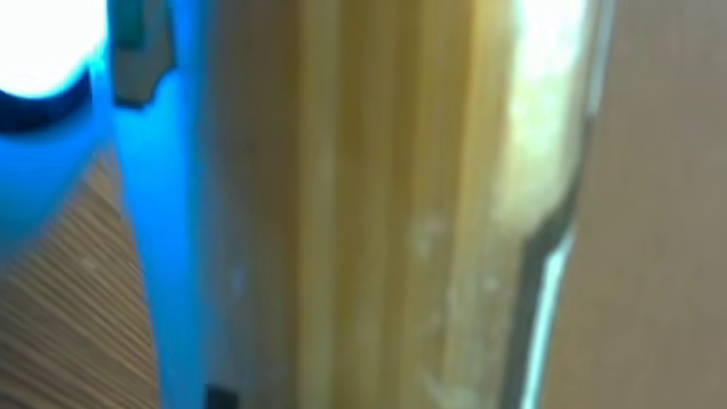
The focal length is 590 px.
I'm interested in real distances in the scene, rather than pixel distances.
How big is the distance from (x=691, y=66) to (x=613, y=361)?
225mm

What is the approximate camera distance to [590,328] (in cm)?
35.5

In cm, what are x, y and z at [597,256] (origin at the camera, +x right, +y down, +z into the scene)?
(12.1, 2.7, 30.5)

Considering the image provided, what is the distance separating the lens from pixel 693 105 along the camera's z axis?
0.754 ft

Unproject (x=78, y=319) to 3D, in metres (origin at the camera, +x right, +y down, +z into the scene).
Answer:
(-0.081, 0.033, 0.164)

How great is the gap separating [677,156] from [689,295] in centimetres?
11.0

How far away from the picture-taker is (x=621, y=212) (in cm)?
28.0

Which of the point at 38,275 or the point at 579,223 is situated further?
the point at 579,223

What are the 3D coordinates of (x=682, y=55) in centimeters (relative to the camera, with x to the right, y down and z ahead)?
(11.5, -5.4, 21.4)

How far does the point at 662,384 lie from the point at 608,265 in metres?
0.14

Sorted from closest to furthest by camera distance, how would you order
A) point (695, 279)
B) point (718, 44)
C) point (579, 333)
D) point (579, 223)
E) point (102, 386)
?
point (102, 386) < point (718, 44) < point (579, 223) < point (695, 279) < point (579, 333)

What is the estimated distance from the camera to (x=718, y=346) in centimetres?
35.2

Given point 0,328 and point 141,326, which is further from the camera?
point 141,326

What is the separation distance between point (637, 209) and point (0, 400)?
0.26 metres

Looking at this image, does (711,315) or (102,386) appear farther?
(711,315)

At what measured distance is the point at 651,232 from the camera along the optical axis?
0.29 metres

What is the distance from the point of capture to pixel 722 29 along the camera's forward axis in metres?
0.21

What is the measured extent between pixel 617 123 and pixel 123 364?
8.09 inches

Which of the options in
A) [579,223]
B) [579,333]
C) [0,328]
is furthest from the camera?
[579,333]

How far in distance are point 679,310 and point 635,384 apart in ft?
0.29

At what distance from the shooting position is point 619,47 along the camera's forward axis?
0.710 feet

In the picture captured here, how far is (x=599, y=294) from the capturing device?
329 millimetres

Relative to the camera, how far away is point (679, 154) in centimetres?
24.9
